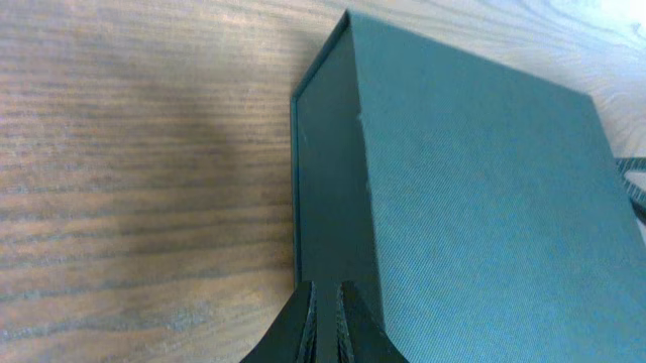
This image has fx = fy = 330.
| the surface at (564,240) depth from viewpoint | 16 centimetres. |
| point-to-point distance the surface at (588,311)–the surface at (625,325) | 3 centimetres. |
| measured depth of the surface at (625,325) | 16 centimetres. |
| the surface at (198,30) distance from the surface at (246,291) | 17 centimetres. |
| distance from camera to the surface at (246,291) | 17 centimetres. |
